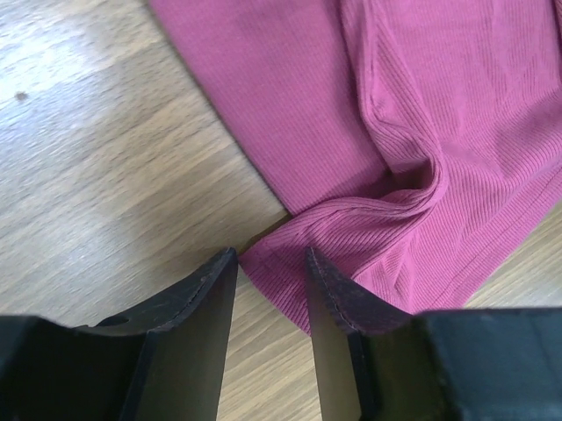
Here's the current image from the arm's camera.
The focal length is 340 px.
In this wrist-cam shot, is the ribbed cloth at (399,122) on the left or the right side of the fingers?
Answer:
My answer: right.
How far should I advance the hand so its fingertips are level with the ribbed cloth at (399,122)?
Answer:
39 millimetres in the pointing direction.
